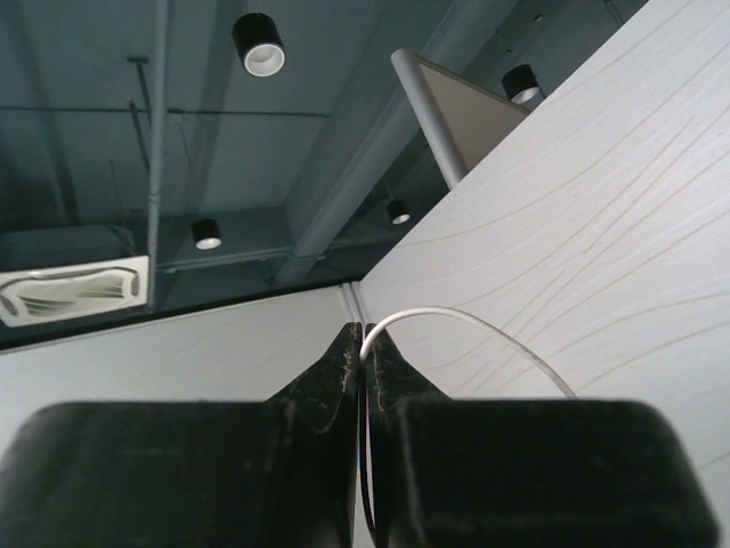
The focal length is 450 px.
<question>what is distance of the spot at pixel (453,331) to the camera</question>
<answer>631 millimeters, roughly.</answer>
<question>Which object lies further away from the lens, the spot at pixel (570,332) or the spot at pixel (556,42)?</question>
<answer>Probably the spot at pixel (556,42).</answer>
<question>Find the distance between the spot at pixel (75,62) and the camera.</question>
<answer>Depth: 2058 millimeters.</answer>
<question>Tell me the distance from the camera to the spot at pixel (651,88).</question>
<answer>About 355 millimeters.</answer>
<question>If I'm looking through this camera, how far away is the spot at pixel (522,385)?</question>
<answer>Estimated at 538 millimeters.</answer>
<question>Judge whether the spot at pixel (413,37) lies more than 1100 millimeters away from the camera. Answer yes or no.</question>
<answer>yes</answer>
